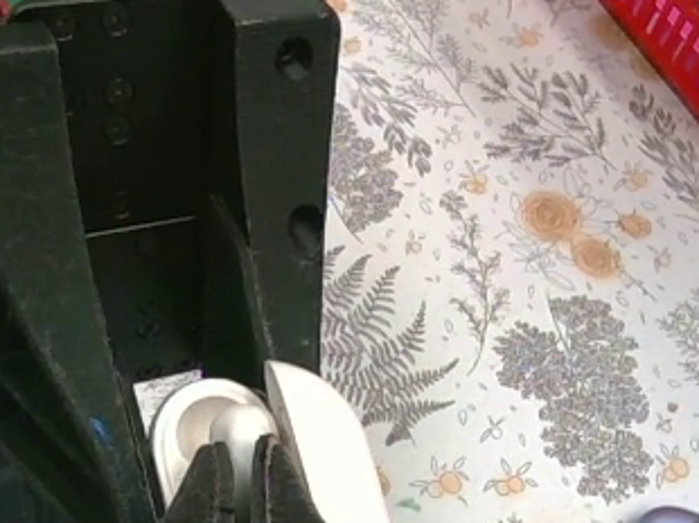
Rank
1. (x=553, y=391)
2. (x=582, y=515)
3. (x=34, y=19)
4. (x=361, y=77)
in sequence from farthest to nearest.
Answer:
(x=361, y=77), (x=553, y=391), (x=582, y=515), (x=34, y=19)

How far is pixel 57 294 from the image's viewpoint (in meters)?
0.157

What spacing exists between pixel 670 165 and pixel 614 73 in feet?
0.280

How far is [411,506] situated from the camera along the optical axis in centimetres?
49.0

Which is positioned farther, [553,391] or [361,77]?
[361,77]

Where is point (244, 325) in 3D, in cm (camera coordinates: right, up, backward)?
(-2.1, -1.3, -17.7)

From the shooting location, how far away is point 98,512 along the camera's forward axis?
0.167 metres

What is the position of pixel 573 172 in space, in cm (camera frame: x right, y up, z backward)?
(14.9, 5.8, -62.3)

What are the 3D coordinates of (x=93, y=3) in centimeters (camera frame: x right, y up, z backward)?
(-4.6, 4.6, -15.9)

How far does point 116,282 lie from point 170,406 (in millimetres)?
45

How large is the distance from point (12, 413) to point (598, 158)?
0.516 meters

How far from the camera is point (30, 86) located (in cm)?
14.8

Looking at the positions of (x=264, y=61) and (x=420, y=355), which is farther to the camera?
(x=420, y=355)

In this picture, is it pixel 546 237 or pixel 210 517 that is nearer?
pixel 210 517

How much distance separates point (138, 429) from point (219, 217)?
1.83 inches

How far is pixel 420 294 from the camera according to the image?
1.844 feet

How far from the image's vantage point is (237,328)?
180mm

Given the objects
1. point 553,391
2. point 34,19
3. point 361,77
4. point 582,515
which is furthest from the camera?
point 361,77

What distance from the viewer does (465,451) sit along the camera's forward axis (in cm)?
51.0

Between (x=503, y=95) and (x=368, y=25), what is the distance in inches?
4.47

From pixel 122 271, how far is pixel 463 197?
0.430m

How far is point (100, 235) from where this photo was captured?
187mm

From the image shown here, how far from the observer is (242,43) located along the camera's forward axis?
0.163 m
